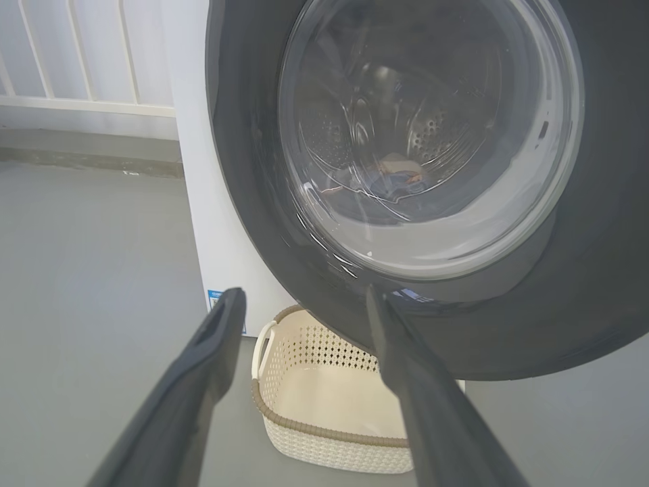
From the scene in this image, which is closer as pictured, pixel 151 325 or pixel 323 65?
pixel 323 65

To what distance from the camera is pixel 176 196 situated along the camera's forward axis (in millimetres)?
1049

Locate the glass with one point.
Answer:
(397, 177)

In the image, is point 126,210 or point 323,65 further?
point 126,210

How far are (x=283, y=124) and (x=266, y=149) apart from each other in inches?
1.56

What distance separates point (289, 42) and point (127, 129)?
39.15 inches

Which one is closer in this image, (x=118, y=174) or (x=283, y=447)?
(x=283, y=447)

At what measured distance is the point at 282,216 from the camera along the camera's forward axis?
44.5cm

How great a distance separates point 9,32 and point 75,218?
2.005 feet

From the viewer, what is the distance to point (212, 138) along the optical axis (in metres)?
0.398

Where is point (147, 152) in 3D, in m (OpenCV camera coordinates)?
(-0.594, -0.306, 1.083)

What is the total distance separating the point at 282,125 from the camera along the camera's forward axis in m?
0.415

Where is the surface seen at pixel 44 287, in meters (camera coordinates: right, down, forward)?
(-0.611, 0.097, 0.690)

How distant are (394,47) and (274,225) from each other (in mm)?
264

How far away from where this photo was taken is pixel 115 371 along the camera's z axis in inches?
22.36

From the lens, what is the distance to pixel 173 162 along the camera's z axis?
1.064 meters

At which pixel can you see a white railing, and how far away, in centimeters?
(51, 101), 100.5 centimeters

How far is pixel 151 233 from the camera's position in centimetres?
88.4

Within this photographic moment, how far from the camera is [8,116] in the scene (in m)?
1.080
